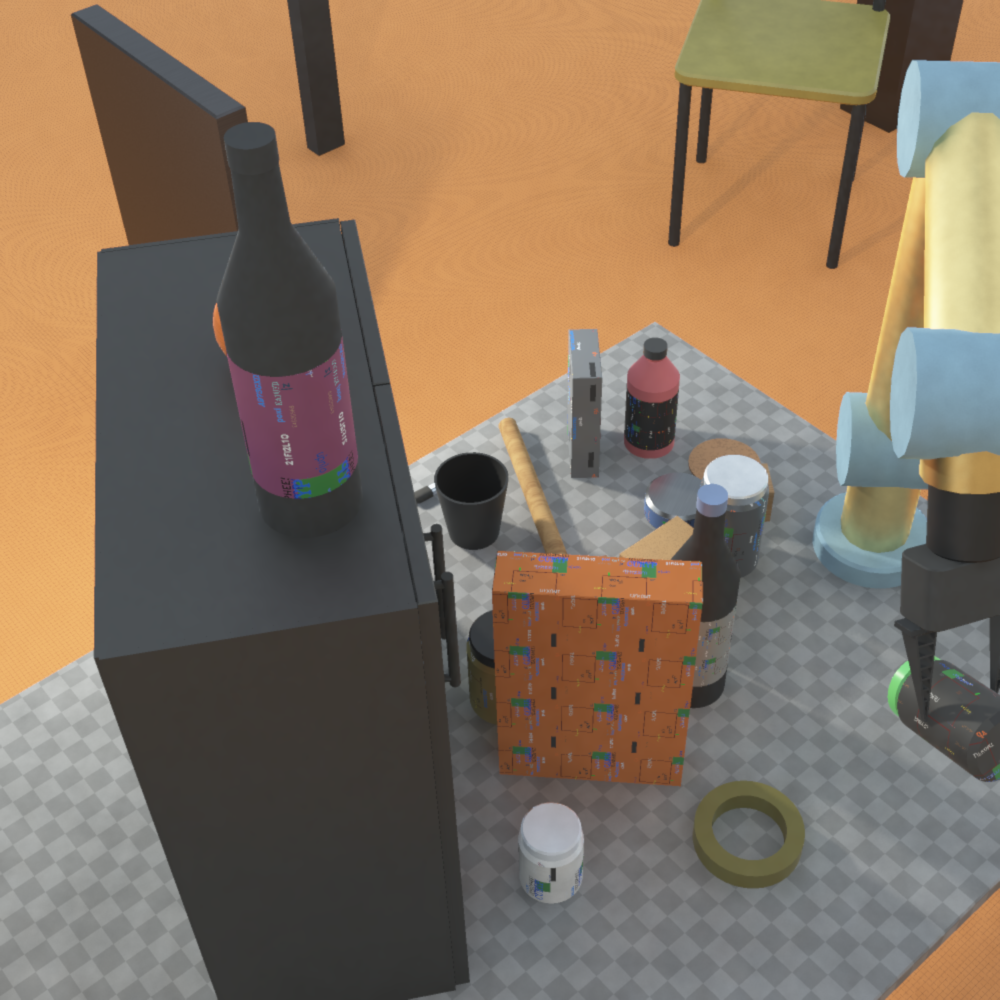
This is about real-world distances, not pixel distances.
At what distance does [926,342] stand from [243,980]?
80.7cm

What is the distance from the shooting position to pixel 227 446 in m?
1.084

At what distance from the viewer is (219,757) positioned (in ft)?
3.411

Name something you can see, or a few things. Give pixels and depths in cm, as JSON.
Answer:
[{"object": "jar", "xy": [953, 717], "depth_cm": 124.2}, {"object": "bottle", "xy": [285, 353], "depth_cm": 89.5}]

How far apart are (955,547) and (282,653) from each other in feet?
1.886

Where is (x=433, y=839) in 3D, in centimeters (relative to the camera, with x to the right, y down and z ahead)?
(-5.5, 27.9, 117.3)

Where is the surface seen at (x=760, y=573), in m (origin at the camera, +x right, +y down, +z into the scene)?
(0.317, 0.089, 1.733)

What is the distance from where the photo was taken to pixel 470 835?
4.878ft

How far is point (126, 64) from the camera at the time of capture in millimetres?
2576

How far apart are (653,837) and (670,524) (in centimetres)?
39.0

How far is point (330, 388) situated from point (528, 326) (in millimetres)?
2348

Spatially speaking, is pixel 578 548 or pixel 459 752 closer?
pixel 459 752

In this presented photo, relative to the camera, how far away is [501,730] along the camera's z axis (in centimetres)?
148.0

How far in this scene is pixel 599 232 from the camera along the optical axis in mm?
3506

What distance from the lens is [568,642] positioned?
4.486 ft

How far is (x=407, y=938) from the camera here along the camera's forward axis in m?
1.280

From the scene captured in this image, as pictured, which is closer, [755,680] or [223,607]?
[223,607]

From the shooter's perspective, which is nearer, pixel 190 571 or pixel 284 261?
pixel 284 261
